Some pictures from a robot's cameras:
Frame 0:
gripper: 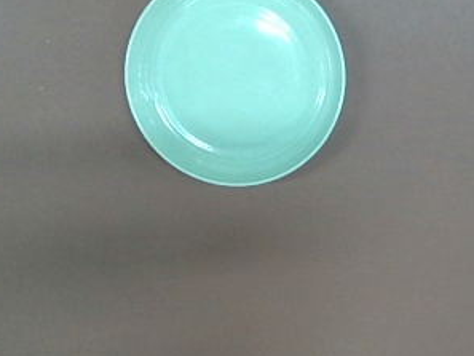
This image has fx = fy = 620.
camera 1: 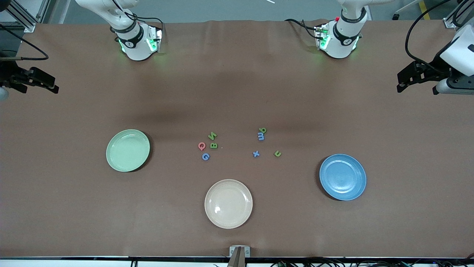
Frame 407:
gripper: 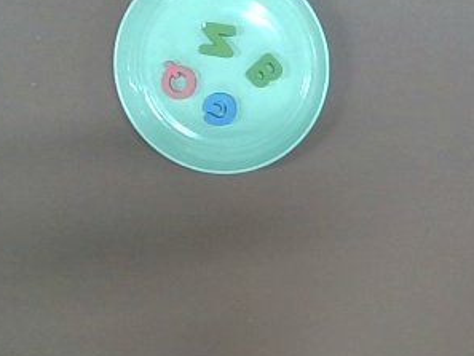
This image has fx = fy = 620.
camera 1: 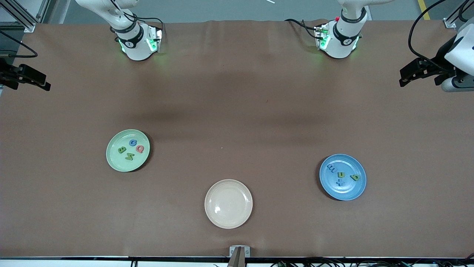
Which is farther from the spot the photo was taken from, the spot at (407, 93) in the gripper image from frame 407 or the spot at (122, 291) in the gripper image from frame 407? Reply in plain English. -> Between the spot at (407, 93) in the gripper image from frame 407 and the spot at (122, 291) in the gripper image from frame 407, the greater distance from the camera belongs to the spot at (122, 291) in the gripper image from frame 407.
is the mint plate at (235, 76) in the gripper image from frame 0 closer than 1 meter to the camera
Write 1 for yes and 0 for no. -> 1
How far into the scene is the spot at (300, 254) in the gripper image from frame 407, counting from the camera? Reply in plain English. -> Along the camera's viewing axis, the spot at (300, 254) in the gripper image from frame 407 is 0.632 meters out.
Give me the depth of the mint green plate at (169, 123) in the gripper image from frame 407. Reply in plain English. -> In camera coordinates, the mint green plate at (169, 123) in the gripper image from frame 407 has a depth of 0.604 meters.
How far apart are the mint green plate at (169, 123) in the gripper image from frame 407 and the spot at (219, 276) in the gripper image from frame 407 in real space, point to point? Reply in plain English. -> The estimated distance from the spot at (219, 276) in the gripper image from frame 407 to the mint green plate at (169, 123) in the gripper image from frame 407 is 0.167 meters.
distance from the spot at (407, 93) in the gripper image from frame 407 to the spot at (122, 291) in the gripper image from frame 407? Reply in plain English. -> Between the spot at (407, 93) in the gripper image from frame 407 and the spot at (122, 291) in the gripper image from frame 407, the distance is 0.357 meters.
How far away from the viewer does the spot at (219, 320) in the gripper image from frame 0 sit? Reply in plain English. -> Relative to the camera, the spot at (219, 320) in the gripper image from frame 0 sits at a depth of 0.639 meters.
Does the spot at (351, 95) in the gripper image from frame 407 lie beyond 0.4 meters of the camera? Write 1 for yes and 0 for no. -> 1
